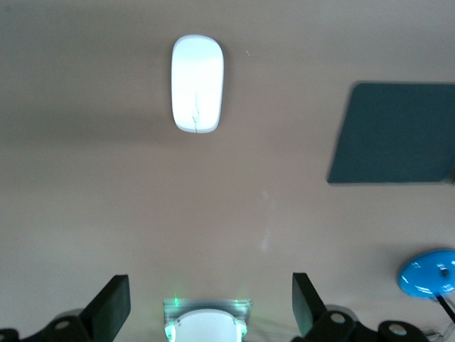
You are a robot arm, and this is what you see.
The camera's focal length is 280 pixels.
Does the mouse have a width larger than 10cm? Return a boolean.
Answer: false
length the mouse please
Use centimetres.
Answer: 11.9
